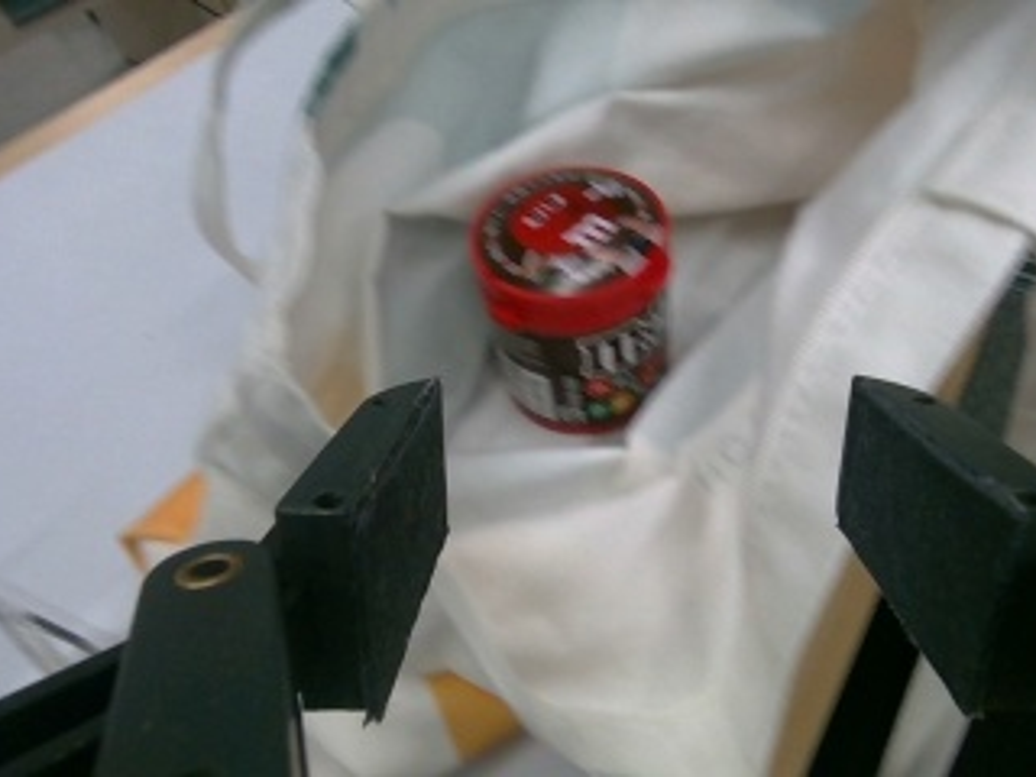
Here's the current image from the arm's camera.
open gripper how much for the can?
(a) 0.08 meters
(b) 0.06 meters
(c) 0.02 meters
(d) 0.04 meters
(b) 0.06 meters
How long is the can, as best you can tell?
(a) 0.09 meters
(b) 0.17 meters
(a) 0.09 meters
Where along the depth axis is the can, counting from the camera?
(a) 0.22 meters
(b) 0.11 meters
(a) 0.22 meters
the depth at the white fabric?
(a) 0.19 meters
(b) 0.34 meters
(a) 0.19 meters
